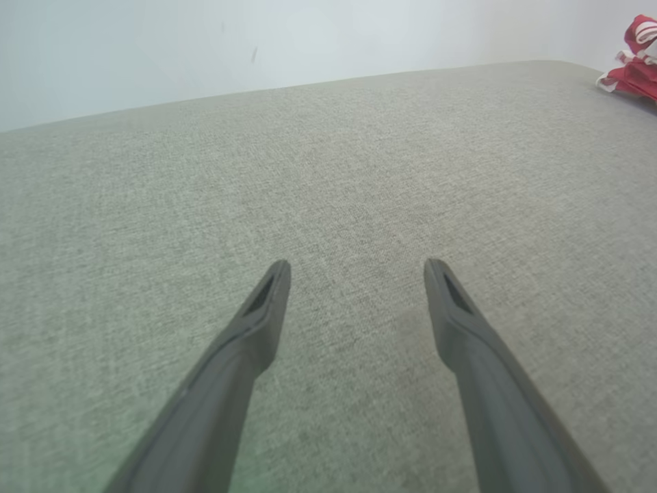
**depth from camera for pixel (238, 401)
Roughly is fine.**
Pixel (238, 401) sits about 7cm away.

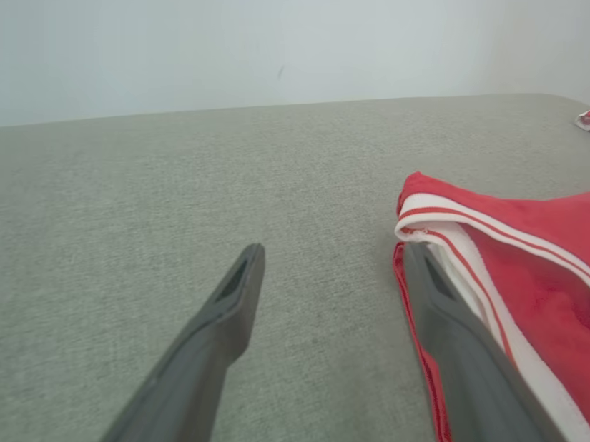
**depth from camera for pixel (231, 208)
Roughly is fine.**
Pixel (231, 208) sits about 22cm away.

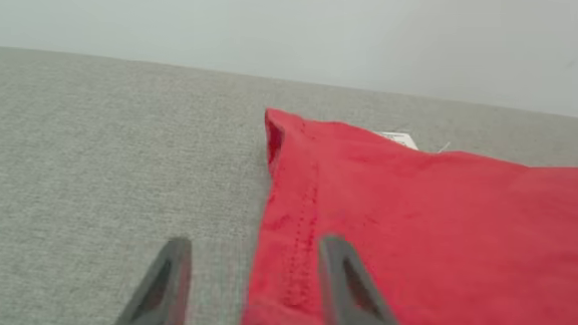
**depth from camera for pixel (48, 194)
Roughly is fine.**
Pixel (48, 194) sits about 19cm away.

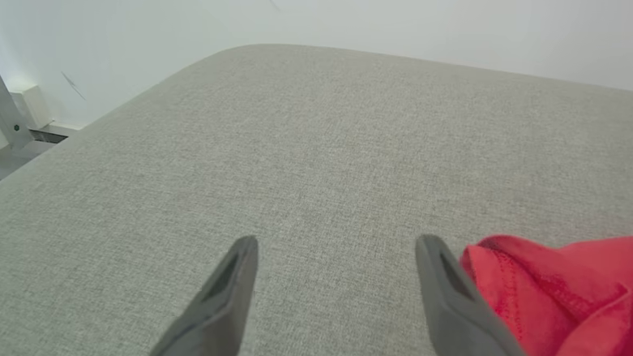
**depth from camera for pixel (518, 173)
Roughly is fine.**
Pixel (518, 173) sits about 24cm away.

